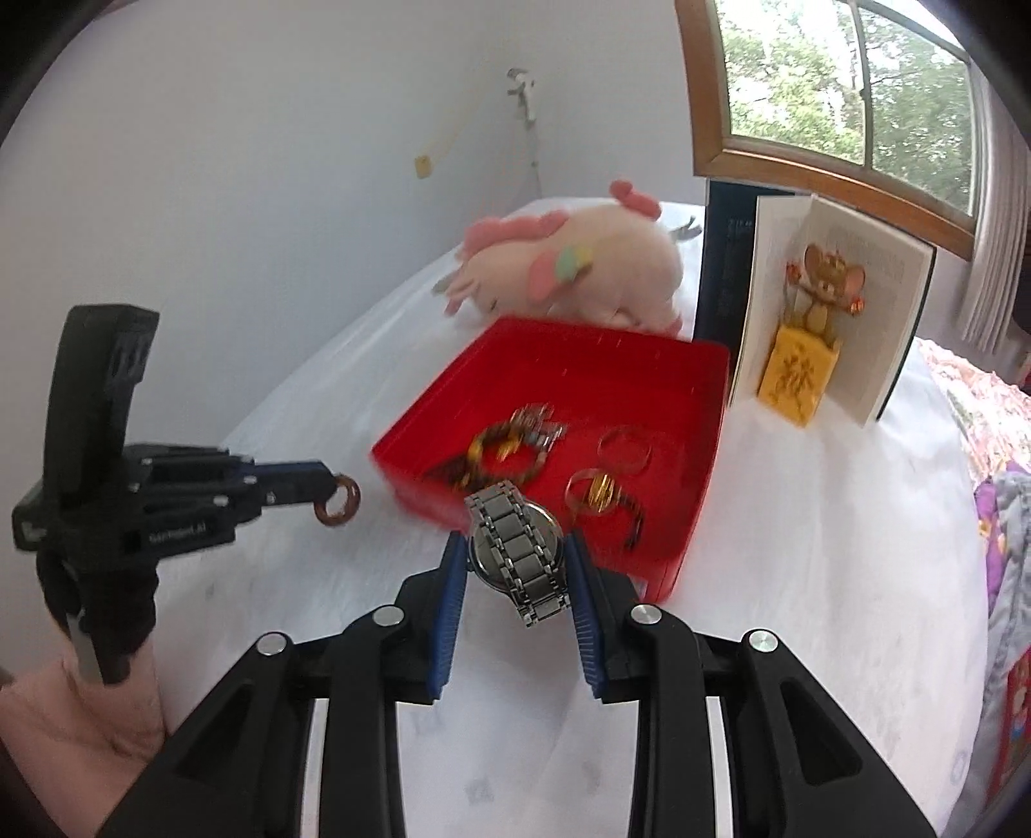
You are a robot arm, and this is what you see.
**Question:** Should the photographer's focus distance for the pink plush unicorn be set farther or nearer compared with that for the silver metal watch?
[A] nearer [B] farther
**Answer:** [B] farther

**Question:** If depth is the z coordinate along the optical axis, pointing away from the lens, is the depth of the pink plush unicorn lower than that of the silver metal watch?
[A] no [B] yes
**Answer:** [A] no

